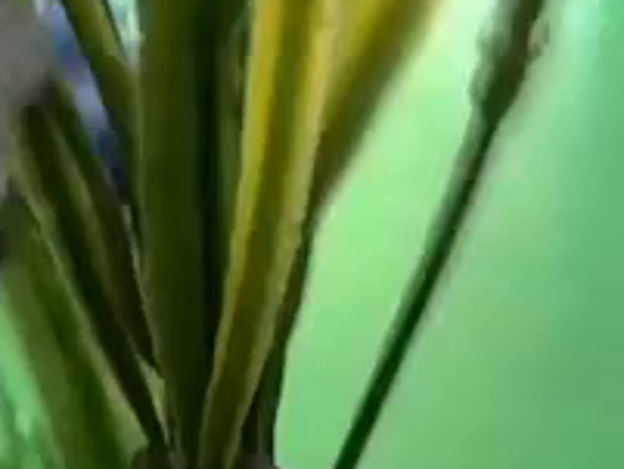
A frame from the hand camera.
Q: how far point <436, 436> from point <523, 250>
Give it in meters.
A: approx. 0.095 m
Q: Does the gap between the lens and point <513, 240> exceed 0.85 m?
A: no
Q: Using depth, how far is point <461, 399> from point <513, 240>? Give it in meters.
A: approx. 0.080 m
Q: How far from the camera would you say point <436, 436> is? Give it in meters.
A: approx. 0.371 m
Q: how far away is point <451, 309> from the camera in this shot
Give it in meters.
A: approx. 0.409 m
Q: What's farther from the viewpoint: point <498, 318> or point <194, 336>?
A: point <498, 318>
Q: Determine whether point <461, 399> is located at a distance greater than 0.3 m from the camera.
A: yes
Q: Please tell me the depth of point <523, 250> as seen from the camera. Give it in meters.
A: approx. 0.428 m
